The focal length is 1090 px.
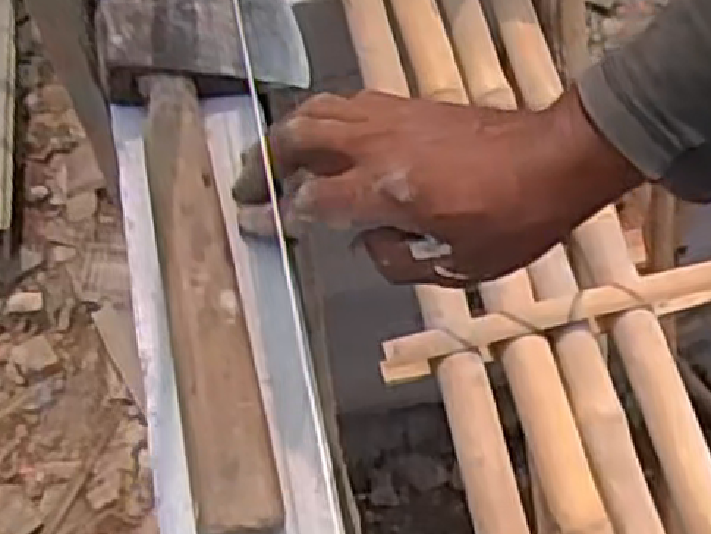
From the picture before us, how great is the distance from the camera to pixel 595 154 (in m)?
0.435

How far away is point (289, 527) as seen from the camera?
445 millimetres

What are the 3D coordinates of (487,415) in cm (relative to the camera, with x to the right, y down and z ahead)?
(15.7, 17.6, 129.5)

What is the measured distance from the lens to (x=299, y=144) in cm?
47.2

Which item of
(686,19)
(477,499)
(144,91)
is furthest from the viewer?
(477,499)

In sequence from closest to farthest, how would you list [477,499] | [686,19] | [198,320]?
1. [686,19]
2. [198,320]
3. [477,499]

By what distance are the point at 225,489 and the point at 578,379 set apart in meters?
0.952

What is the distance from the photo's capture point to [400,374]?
134.7 centimetres

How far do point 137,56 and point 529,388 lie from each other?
0.890m

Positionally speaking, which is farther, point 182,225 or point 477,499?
point 477,499

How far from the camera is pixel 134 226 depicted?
0.513m

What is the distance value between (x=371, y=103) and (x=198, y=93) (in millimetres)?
97

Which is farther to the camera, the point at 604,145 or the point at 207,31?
the point at 207,31

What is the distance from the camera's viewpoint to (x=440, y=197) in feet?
1.448

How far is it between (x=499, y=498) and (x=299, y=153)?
865mm

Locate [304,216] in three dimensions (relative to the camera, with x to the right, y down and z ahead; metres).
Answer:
(-0.022, -0.022, 0.474)

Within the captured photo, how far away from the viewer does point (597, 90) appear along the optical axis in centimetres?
43.3

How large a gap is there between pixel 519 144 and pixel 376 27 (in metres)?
1.224

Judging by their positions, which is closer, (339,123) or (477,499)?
(339,123)

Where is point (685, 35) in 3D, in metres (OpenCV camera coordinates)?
(0.125, -0.088, 0.410)

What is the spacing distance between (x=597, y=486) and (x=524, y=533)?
0.111m

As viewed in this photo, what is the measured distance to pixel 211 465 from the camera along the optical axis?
0.436 metres

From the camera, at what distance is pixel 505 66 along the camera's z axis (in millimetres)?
1635
